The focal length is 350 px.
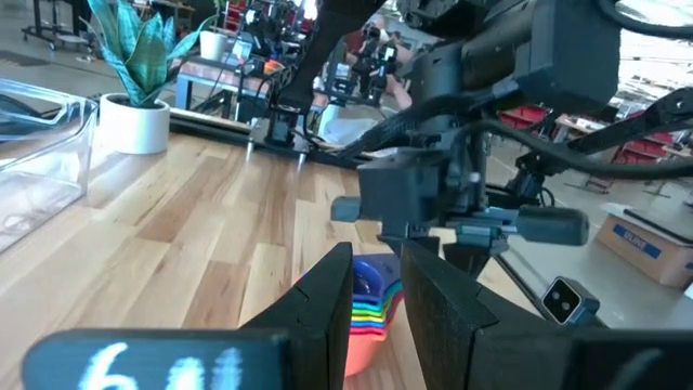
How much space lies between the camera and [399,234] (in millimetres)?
249

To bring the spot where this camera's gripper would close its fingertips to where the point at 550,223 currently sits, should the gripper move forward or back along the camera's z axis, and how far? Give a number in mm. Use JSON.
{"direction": "forward", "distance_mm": 86}

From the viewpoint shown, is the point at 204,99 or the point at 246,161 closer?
the point at 246,161

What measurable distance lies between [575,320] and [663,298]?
3273 millimetres

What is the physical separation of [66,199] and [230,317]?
25.9 centimetres

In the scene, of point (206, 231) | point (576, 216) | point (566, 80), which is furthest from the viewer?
point (206, 231)

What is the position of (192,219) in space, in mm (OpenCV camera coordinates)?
(-193, 26, 430)

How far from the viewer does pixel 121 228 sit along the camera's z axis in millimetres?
379

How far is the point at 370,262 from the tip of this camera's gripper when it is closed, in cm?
18.9

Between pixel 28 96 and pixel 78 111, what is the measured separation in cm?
6.0

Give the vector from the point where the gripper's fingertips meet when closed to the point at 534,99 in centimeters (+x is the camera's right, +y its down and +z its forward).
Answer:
(8.9, -7.2, 7.7)

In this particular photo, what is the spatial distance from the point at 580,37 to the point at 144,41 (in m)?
0.537

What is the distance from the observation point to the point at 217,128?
0.737 m

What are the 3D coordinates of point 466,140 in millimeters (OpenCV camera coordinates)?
(78, -38, 232)

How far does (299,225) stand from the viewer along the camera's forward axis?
486 mm

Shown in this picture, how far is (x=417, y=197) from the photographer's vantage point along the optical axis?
195mm

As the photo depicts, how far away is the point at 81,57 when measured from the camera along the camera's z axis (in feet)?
12.398

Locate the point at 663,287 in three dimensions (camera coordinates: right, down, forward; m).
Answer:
(2.626, 0.750, 2.899)

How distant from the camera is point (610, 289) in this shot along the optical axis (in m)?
2.631

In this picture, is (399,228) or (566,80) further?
(399,228)

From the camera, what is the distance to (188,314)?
0.976 feet

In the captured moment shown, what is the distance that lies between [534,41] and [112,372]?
202 millimetres

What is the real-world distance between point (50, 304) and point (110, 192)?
7.93 inches

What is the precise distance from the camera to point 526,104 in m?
0.196

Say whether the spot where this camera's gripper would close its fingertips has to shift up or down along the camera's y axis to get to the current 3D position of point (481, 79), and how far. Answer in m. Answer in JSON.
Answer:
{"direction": "up", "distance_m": 0.090}

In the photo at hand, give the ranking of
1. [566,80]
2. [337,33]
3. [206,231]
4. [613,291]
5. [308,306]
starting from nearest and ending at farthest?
[308,306] → [566,80] → [206,231] → [337,33] → [613,291]
